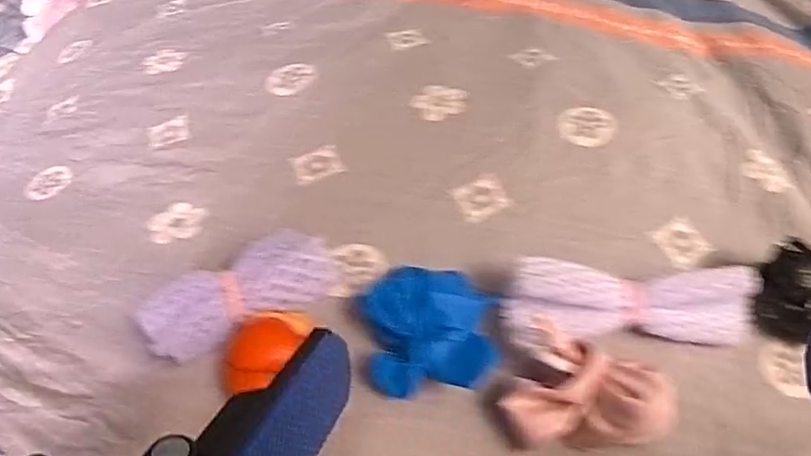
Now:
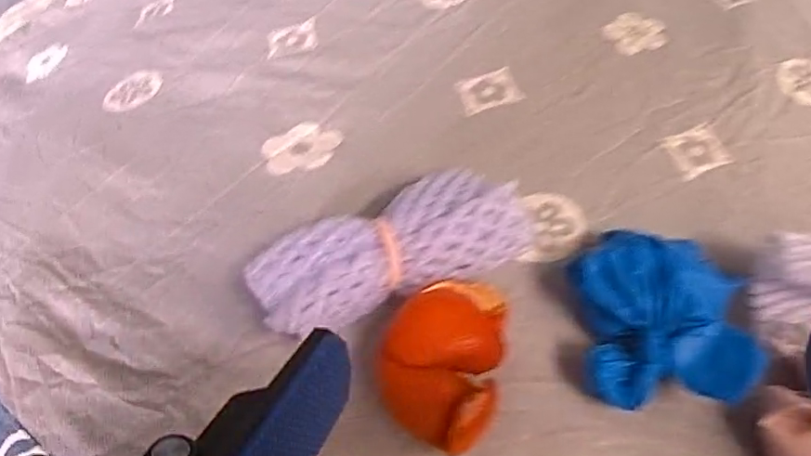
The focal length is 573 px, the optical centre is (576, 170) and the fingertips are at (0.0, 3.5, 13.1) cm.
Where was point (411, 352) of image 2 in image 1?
[245, 362]
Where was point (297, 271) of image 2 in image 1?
[170, 312]
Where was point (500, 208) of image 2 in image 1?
[309, 257]
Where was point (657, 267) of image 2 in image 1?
[418, 292]
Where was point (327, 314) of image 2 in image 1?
[193, 340]
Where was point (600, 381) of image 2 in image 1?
[378, 377]
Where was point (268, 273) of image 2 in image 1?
[152, 316]
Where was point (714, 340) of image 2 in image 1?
[461, 343]
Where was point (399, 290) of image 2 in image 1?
[240, 320]
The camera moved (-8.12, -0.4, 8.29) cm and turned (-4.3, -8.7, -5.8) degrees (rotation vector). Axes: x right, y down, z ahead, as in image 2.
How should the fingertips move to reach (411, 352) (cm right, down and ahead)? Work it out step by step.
Same point in image 1: (245, 362)
Lens distortion: too large to triangulate
Estimated depth ~ 19.8 cm
Right of the camera ~ -6.1 cm
Down from the camera ~ 6.7 cm
From the fingertips = (right, down, depth) - fingertips = (-6.1, 6.7, 19.8) - (0.0, 3.5, 13.1) = (-6.1, 3.2, 6.7) cm
Would closing now pinch that exact spot? no
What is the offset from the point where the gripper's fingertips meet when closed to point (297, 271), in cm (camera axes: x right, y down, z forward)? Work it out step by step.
Same point in image 1: (170, 312)
Lens distortion: too large to triangulate
Estimated depth ~ 20.8 cm
Right of the camera ~ -11.2 cm
Down from the camera ~ 4.0 cm
From the fingertips = (right, down, depth) - fingertips = (-11.2, 4.0, 20.8) - (0.0, 3.5, 13.1) = (-11.2, 0.5, 7.7) cm
Would closing now pinch that exact spot? no
